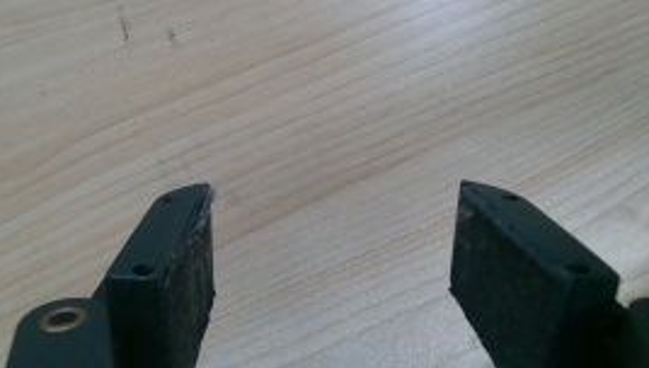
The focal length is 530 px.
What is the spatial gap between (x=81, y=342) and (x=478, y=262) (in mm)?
68

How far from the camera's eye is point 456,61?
21.4 cm

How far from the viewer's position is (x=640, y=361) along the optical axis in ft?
0.213

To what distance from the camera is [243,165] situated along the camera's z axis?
194 mm

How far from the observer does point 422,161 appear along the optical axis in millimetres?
188

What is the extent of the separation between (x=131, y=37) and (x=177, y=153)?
0.081 meters

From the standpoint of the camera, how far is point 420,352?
14.9 cm

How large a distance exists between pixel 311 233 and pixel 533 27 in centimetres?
12.8

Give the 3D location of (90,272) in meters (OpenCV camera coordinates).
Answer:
(-0.080, 0.030, 0.173)

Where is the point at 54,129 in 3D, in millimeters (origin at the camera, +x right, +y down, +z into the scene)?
(-115, -23, 214)

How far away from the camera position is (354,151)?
193 millimetres

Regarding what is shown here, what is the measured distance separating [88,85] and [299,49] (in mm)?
96

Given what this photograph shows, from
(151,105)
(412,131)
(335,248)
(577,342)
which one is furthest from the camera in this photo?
(151,105)

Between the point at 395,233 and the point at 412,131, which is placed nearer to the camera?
the point at 395,233

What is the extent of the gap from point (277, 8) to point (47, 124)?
4.56 inches

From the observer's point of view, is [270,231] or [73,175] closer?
[270,231]

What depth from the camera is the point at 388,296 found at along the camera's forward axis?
0.160 meters

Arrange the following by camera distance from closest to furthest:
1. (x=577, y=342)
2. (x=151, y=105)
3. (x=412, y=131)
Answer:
(x=577, y=342), (x=412, y=131), (x=151, y=105)

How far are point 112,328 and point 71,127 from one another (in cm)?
17.0

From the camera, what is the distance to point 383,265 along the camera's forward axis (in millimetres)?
166

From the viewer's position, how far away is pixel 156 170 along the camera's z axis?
196mm

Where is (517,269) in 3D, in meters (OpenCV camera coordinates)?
(0.029, 0.013, 0.083)

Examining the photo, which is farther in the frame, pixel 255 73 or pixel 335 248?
pixel 255 73
